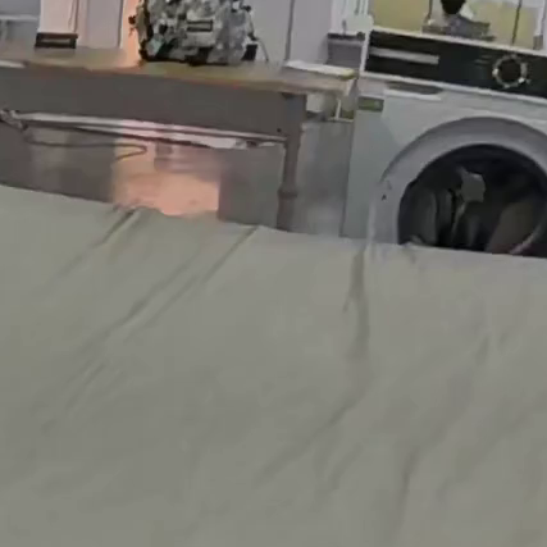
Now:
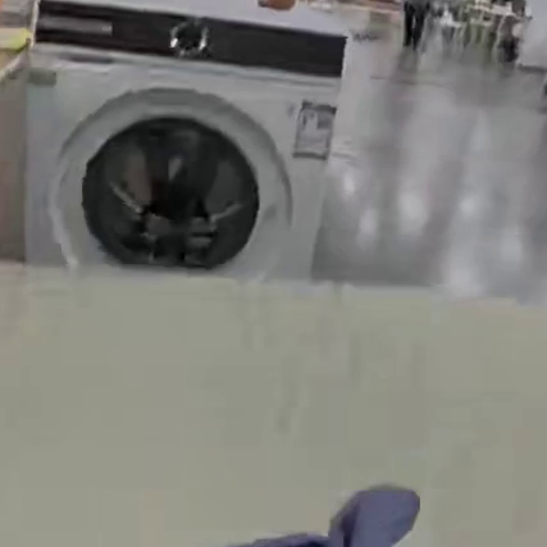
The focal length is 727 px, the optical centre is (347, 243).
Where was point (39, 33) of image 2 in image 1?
[369, 62]
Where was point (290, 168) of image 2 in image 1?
out of view
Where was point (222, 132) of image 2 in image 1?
[533, 162]
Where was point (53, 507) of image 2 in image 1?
[536, 399]
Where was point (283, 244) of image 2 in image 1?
out of view
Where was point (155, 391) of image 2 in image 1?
out of view
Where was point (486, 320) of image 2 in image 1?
out of view
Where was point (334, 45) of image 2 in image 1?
out of view
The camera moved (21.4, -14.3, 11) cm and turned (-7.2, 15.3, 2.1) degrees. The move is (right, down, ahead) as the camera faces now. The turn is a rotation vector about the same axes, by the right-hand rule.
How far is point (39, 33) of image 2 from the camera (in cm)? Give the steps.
In image 1: (369, 62)
Lens distortion: too large to triangulate
Depth ≈ 121.1 cm
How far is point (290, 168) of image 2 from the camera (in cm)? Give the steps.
In image 1: out of view, so can't triangulate
Depth ≈ 138.3 cm
